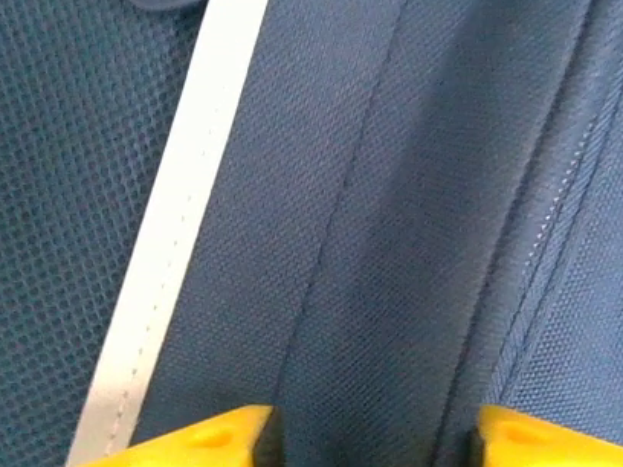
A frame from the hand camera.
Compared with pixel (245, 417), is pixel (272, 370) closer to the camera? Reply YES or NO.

NO

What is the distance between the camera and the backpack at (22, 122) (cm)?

10.5 cm

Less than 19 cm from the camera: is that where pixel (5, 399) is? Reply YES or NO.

YES

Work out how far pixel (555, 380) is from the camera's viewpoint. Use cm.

10.8 cm

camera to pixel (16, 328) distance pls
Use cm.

10.8 cm

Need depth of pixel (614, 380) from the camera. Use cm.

11.1 cm

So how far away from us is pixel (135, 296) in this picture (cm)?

10.5 cm

